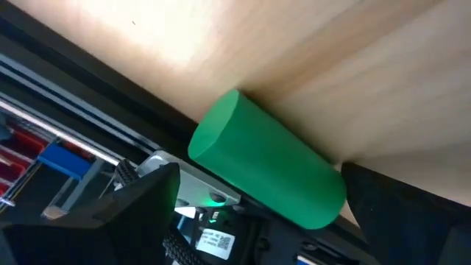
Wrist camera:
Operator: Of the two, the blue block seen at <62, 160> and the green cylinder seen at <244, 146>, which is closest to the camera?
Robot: The green cylinder is nearer the lens.
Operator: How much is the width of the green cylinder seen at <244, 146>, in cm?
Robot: Somewhere near 2.8 centimetres.
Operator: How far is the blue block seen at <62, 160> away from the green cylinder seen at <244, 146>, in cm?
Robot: The distance is about 332.0 centimetres.
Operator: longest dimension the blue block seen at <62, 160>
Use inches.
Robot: 19.9 inches or so.
